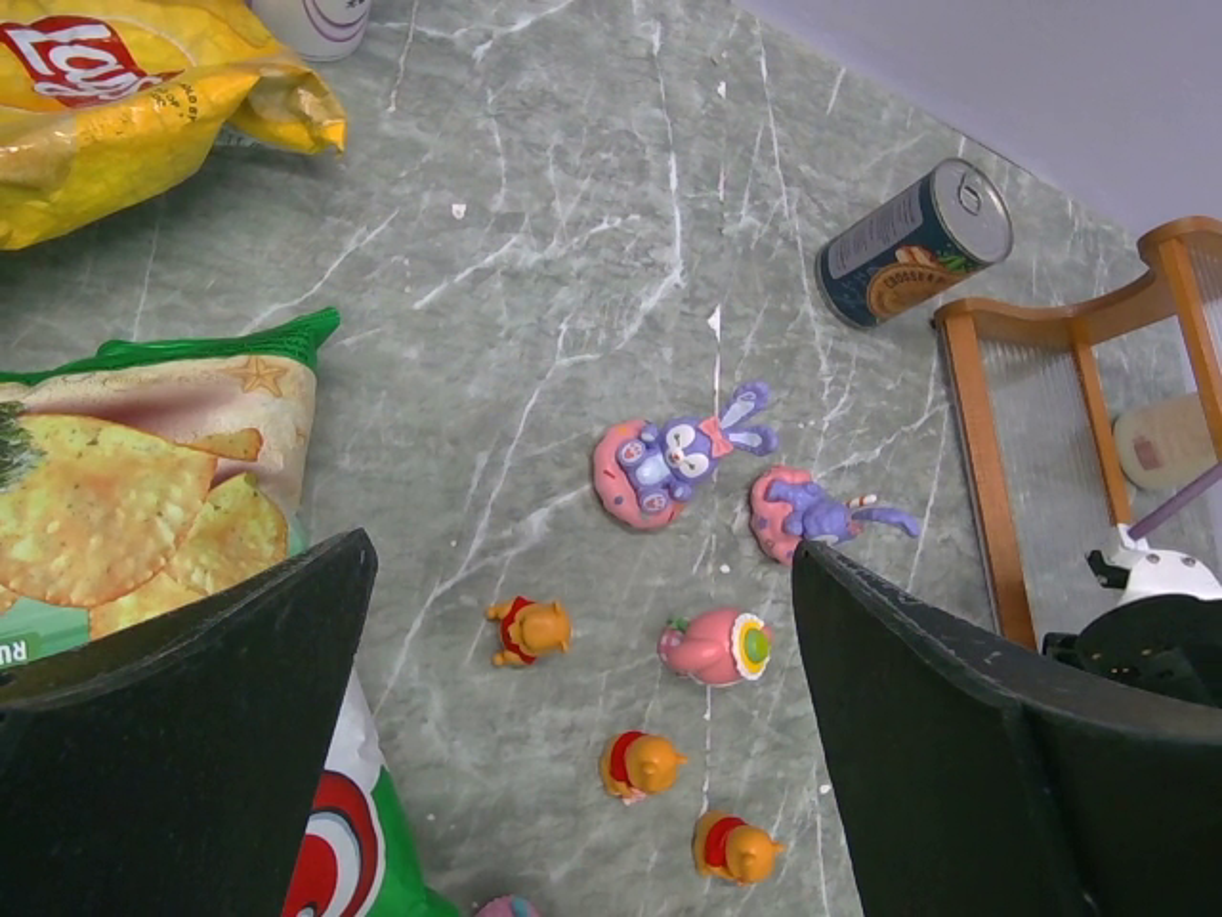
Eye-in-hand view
Quick check: width of the tin can located at [944, 228] (centimetres)? Answer: Just about 6.8 cm.
What's the range from the camera to the tin can located at [944, 228] (centimetres)? Answer: Close to 45.4 cm.
how far is the purple-and-pink toy located at [652, 467] from the tin can located at [944, 228] in real life
Measure in centimetres. Answer: approx 23.8 cm
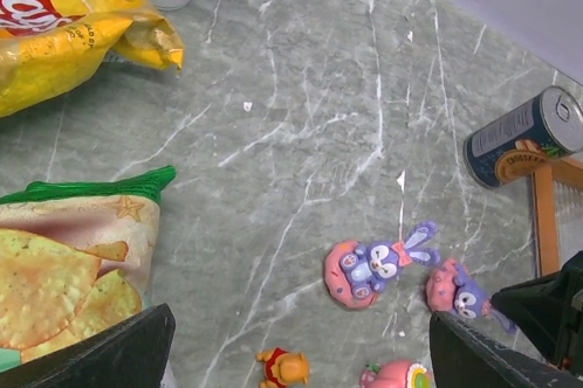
What's the range from the camera to the purple-and-pink toy located at [452, 290] (centimetres)? Answer: Close to 43.5 cm.
how far is the tin can located at [546, 129] from the purple-and-pink toy located at [452, 290] in real life
Measure in centimetres. Answer: approx 18.6 cm
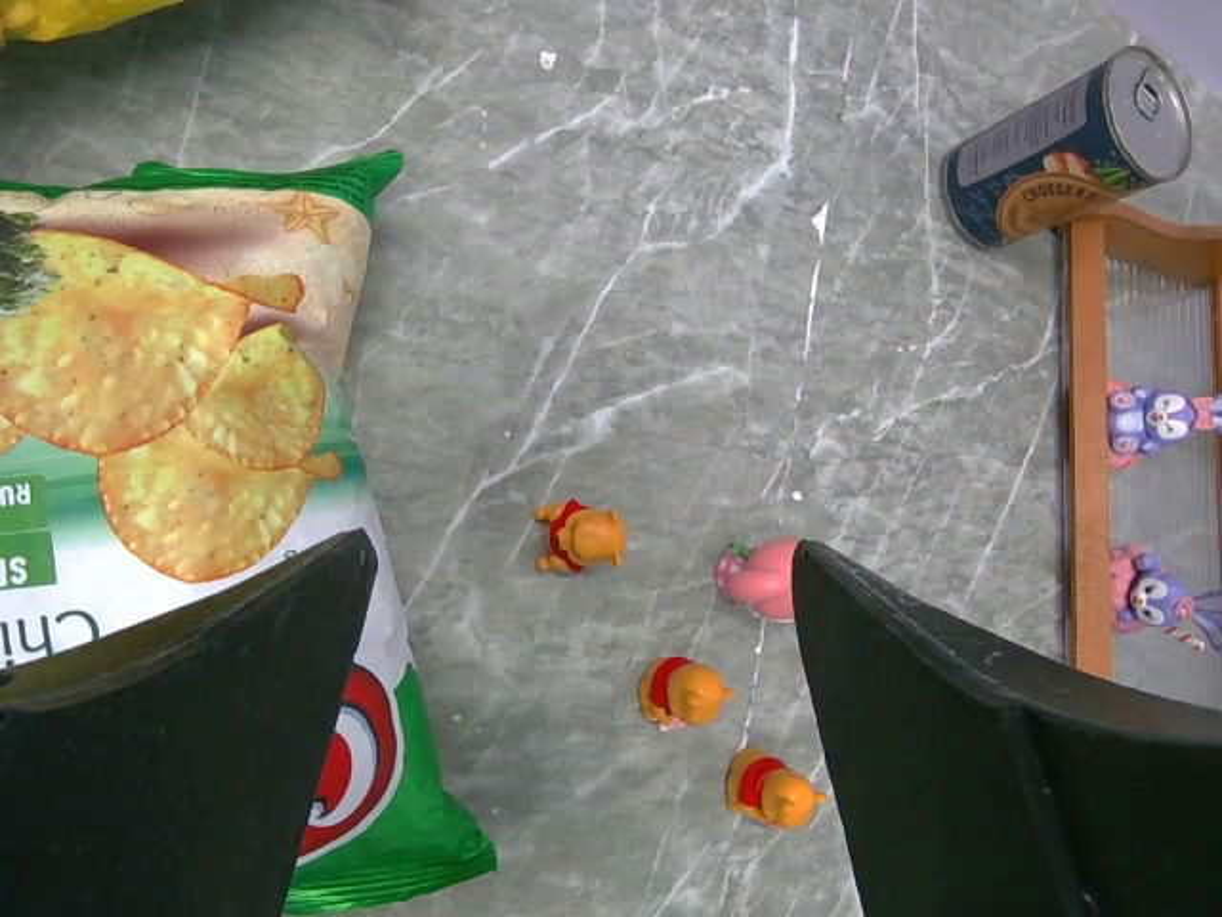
What's the range from the camera to the pink toy located at [753, 577] (centimetres)? Answer: Close to 34.0 cm.
how far is the round can located at [1110, 134] from the green chip bag located at [201, 287] in real life
Measure in centimetres. Answer: approx 43.0 cm
